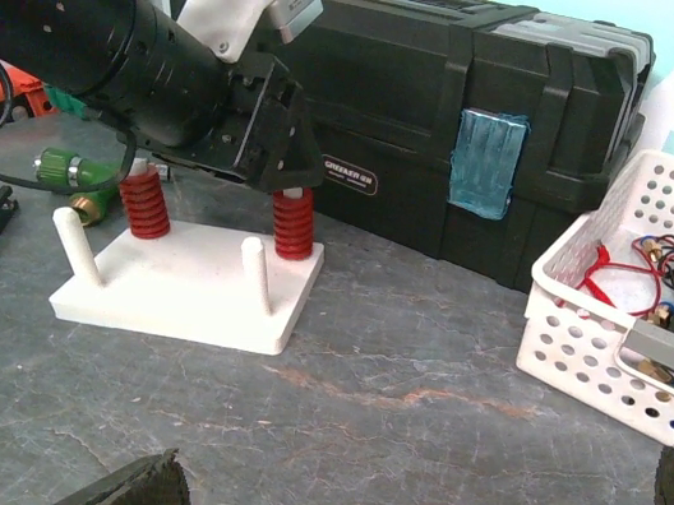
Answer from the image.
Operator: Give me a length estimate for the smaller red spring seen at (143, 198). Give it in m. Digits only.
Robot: 0.051
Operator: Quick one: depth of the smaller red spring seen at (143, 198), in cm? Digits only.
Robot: 36.5
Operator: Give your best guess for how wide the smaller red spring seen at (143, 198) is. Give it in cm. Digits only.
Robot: 2.8
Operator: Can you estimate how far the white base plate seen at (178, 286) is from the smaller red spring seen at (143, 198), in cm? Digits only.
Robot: 7.7
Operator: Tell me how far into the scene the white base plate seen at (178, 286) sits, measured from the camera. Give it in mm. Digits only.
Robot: 347
